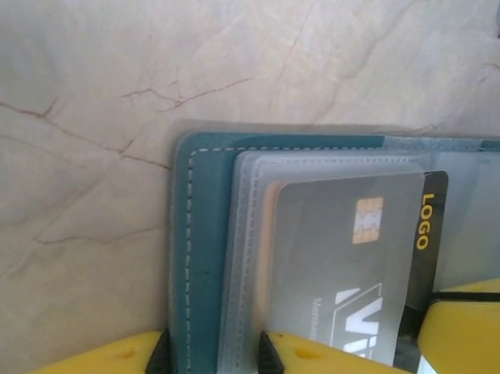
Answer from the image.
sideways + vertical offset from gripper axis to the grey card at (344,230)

right by 0.031 m, then up by 0.024 m

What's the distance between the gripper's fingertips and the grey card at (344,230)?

approx. 0.042 m

